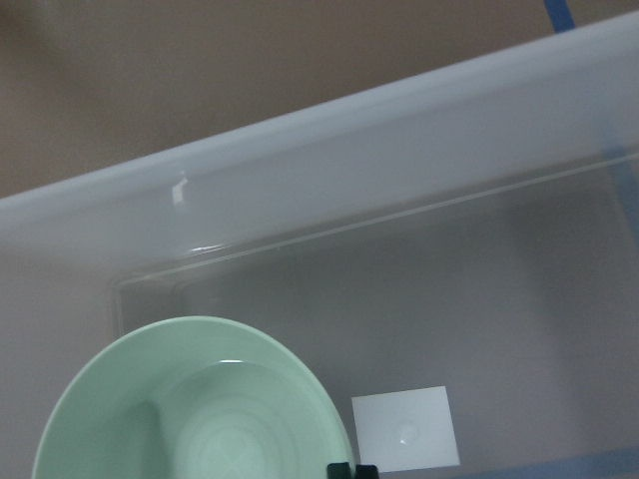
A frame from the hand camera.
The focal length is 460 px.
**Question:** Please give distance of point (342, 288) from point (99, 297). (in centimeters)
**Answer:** I get 14.0 cm.

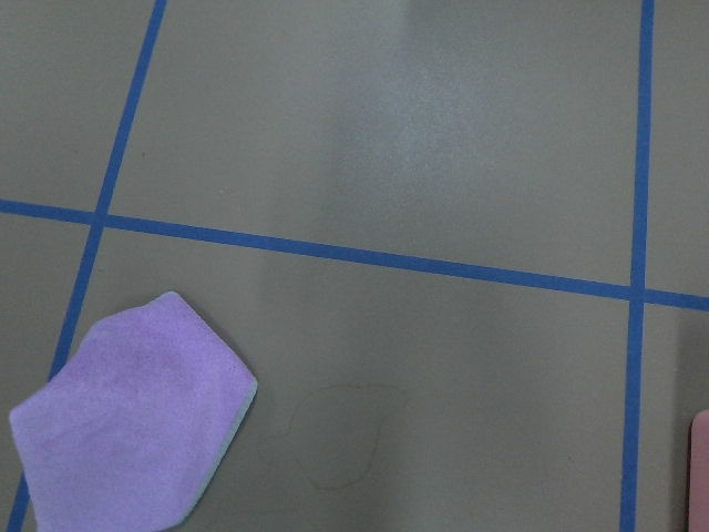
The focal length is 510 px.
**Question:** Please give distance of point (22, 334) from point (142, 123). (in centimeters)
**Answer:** I get 18.0 cm.

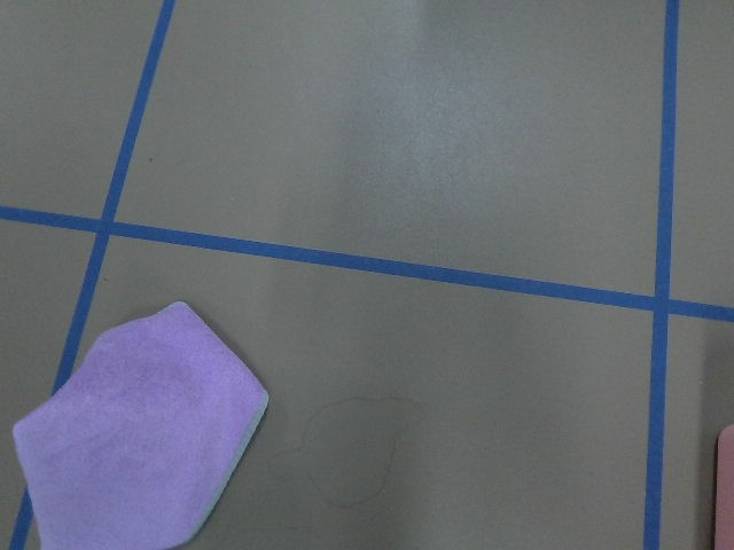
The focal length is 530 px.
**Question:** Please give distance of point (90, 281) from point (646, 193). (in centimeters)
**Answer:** I get 40.3 cm.

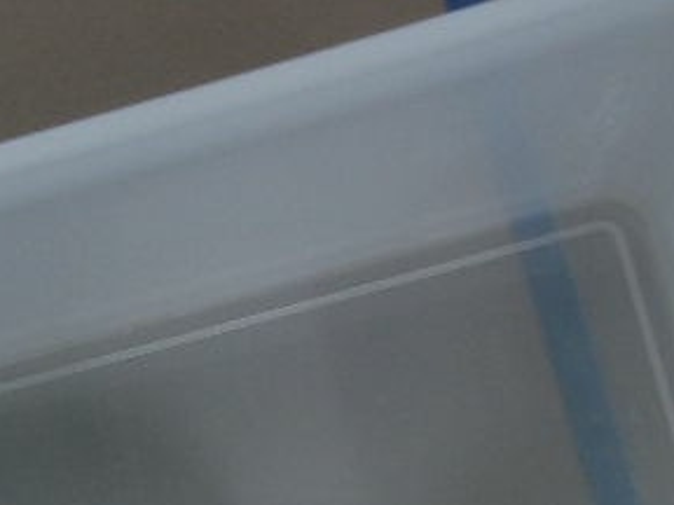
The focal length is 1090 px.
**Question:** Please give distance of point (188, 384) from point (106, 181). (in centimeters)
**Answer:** I get 8.2 cm.

